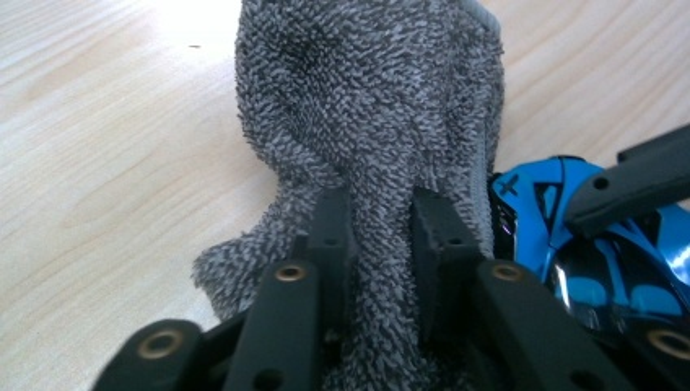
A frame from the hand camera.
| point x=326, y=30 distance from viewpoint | 9.0 centimeters. |
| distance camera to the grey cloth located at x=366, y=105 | 9.0 centimeters. |
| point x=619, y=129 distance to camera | 14.5 centimeters. |
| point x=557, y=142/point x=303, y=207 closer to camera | Point x=303, y=207. |
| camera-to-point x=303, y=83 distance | 9.4 centimeters. |
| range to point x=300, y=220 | 9.5 centimeters. |
